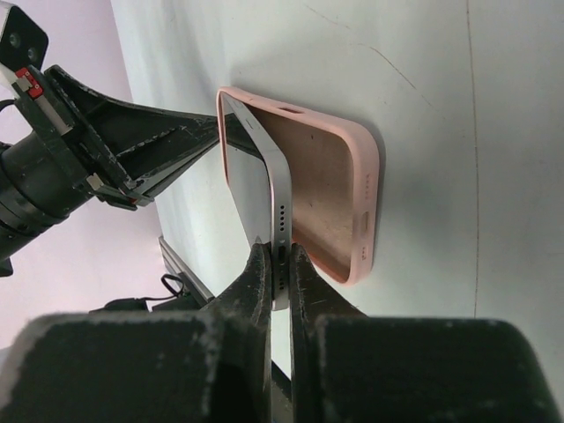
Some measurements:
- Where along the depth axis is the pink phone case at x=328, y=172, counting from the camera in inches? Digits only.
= 6.2
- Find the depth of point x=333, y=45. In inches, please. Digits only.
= 5.8
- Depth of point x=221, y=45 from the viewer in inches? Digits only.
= 9.8
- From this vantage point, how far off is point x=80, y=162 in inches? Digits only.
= 8.5
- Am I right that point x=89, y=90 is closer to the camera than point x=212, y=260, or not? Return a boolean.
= true
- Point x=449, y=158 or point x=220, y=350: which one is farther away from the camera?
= point x=449, y=158
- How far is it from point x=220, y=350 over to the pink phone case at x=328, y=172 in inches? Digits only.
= 5.1
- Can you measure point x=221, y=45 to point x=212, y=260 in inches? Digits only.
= 9.7
